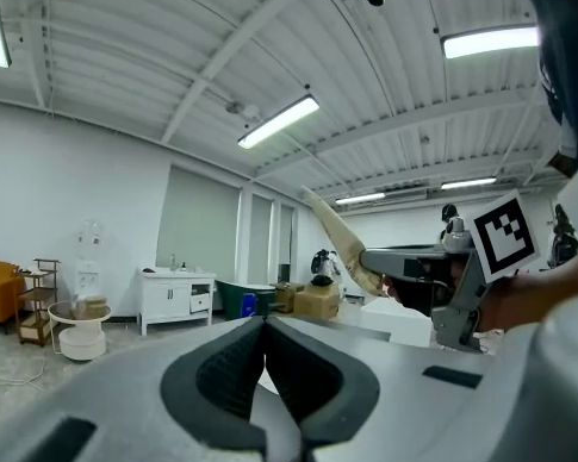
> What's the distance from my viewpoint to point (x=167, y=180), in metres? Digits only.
2.496
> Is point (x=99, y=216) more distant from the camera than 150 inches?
nope
